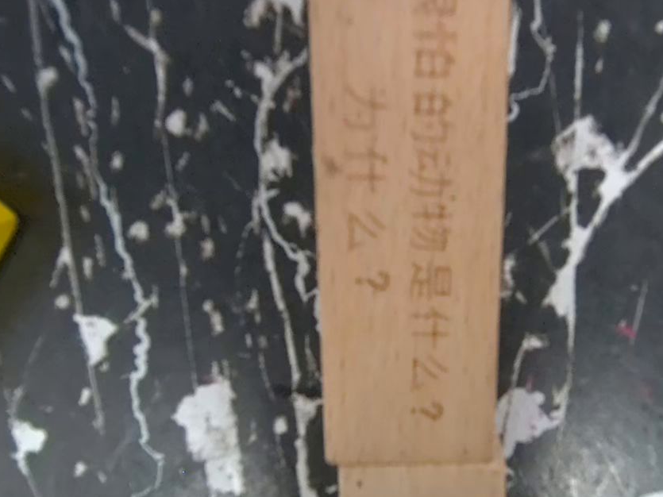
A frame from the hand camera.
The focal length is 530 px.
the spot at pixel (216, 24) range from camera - 8.5 cm
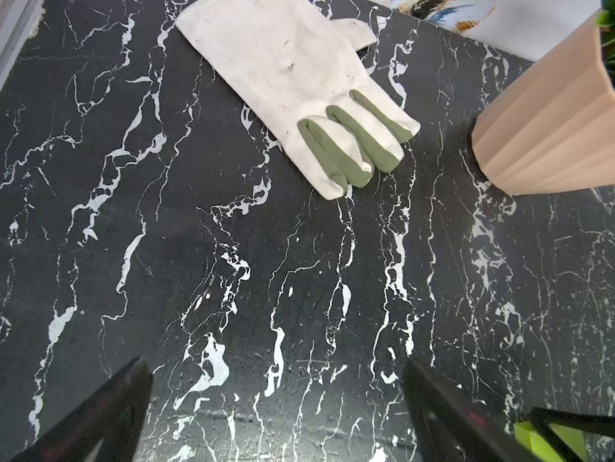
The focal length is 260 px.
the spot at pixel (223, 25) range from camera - 26.1 cm
